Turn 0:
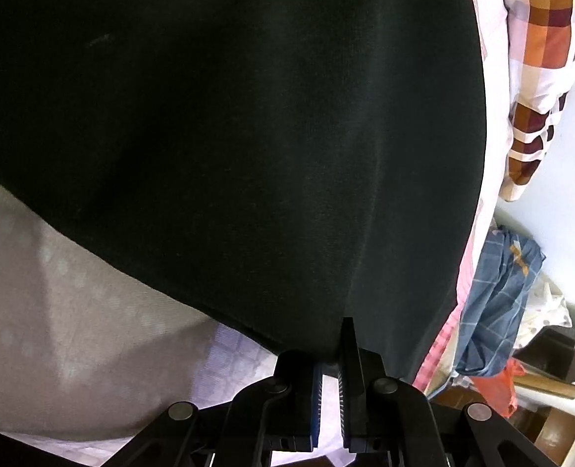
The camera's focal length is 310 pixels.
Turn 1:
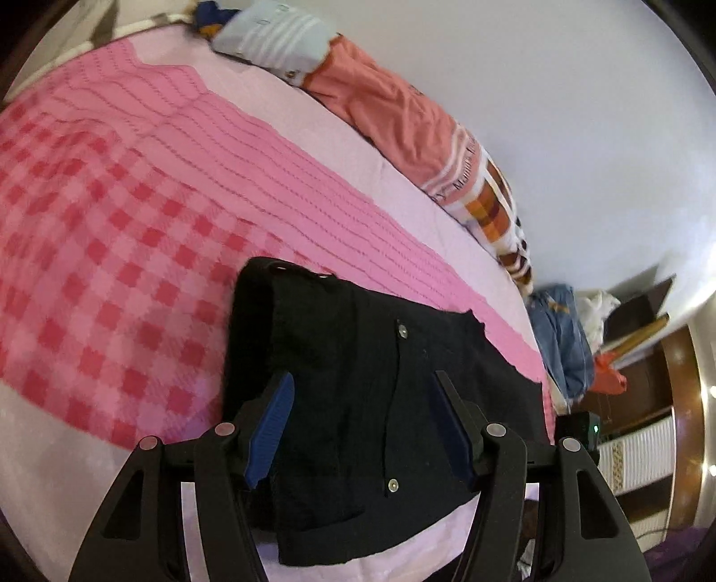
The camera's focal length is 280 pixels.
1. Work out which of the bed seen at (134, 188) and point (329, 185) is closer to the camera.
The nearer one is the bed seen at (134, 188).
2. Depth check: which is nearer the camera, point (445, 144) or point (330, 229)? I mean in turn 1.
Going with point (330, 229).
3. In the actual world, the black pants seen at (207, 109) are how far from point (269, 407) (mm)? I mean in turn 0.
Around 77 mm.
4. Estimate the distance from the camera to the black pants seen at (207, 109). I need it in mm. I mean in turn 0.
I'd say 67 mm.
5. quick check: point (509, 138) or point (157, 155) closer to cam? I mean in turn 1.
Point (157, 155) is closer to the camera.
